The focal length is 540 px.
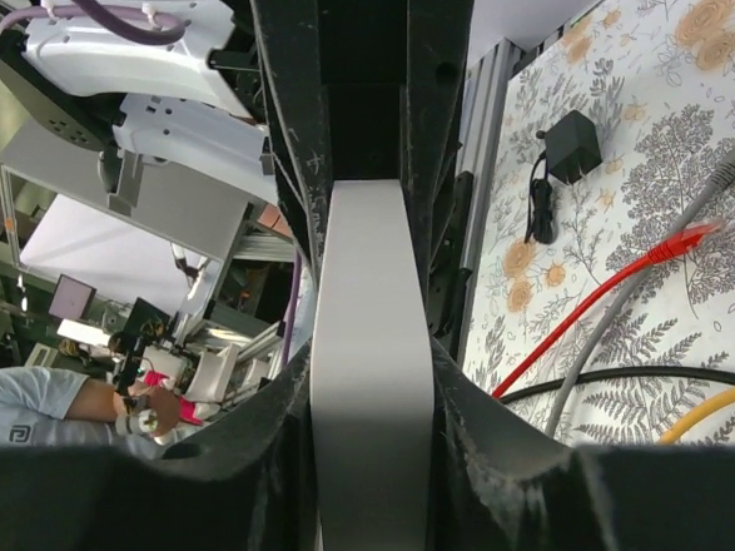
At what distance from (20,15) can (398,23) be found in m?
0.35

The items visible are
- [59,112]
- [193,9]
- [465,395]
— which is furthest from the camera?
[59,112]

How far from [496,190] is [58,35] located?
39.5 cm

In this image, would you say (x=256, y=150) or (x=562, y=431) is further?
(x=256, y=150)

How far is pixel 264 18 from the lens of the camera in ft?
0.55

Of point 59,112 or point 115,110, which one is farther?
point 115,110

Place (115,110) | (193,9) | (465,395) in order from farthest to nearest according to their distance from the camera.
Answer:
1. (115,110)
2. (193,9)
3. (465,395)

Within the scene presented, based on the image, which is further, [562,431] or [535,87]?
[535,87]

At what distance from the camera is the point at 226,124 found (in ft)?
1.57

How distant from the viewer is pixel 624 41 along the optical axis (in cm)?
46.1

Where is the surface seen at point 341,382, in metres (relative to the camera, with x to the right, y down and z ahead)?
(-0.005, 0.019, 0.096)

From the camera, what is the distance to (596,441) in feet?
0.24

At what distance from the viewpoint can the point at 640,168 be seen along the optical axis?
383 millimetres

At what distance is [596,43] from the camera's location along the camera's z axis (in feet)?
1.63

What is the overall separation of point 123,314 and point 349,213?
11.199 ft

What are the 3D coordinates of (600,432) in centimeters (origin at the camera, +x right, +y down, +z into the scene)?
(3.3, 2.3, 7.7)

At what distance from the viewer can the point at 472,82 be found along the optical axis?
28.19 inches

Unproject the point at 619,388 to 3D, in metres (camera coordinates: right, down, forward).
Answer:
(0.152, 0.068, 0.323)

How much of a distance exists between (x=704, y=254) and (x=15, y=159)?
235.2cm

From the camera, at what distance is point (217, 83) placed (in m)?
0.34

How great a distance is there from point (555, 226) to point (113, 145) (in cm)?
39.5

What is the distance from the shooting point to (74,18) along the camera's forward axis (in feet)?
1.24

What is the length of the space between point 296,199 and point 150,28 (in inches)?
8.47
